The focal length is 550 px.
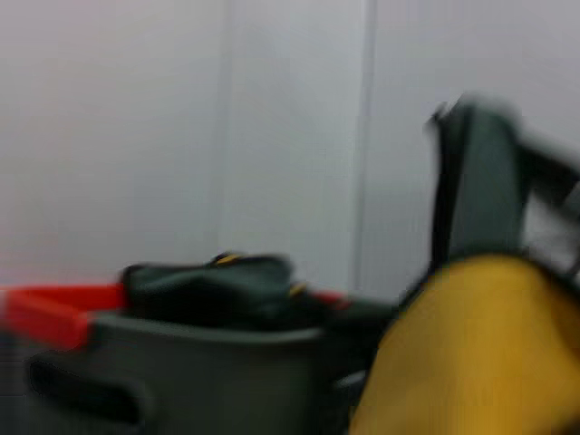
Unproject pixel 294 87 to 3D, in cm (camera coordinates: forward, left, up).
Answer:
(72.4, -1.3, 17.4)

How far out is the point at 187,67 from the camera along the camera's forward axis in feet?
1.875

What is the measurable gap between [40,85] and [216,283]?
232mm

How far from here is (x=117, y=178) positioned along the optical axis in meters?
0.513

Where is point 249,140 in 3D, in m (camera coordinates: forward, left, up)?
(0.659, 0.041, 0.095)

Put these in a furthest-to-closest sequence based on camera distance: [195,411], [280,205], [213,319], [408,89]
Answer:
1. [408,89]
2. [280,205]
3. [213,319]
4. [195,411]

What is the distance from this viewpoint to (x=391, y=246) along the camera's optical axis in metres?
0.836

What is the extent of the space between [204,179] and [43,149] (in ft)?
0.602

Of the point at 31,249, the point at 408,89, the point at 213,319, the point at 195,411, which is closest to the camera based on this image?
the point at 195,411

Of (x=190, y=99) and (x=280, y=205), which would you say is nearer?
(x=190, y=99)

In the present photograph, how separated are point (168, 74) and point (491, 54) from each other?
19.13 inches

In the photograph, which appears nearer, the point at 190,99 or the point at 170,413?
the point at 170,413

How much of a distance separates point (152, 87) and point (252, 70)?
15.5 centimetres

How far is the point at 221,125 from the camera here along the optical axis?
2.028 feet

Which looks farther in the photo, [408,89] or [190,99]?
[408,89]

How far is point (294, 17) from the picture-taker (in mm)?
717

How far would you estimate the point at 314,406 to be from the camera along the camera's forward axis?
1.160 feet

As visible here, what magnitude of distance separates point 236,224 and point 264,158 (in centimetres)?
9.4

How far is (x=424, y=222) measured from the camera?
0.815 metres

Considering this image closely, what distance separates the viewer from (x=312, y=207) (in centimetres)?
77.5

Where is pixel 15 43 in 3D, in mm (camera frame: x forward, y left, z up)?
(428, 206, 136)

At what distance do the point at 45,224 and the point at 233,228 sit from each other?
0.229 metres

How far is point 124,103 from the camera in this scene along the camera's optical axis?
514 millimetres
